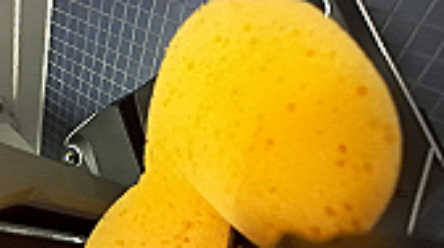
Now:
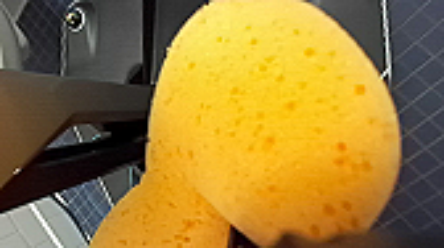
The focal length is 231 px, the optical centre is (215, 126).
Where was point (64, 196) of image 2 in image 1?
out of view
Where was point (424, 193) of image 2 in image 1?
out of view
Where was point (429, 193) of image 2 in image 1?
out of view
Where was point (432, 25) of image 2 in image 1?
out of view
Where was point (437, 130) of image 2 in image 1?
out of view
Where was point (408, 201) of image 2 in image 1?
out of view
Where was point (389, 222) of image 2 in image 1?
out of view
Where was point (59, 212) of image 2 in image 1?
out of view
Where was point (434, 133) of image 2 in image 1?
out of view
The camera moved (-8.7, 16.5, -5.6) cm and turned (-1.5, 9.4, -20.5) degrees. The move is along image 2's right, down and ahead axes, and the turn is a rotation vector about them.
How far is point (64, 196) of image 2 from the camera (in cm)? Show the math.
In image 1: out of view, so can't triangulate
Depth by eye ≈ 98.7 cm
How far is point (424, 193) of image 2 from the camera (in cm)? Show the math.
In image 1: out of view, so can't triangulate
Depth by eye ≈ 58.2 cm
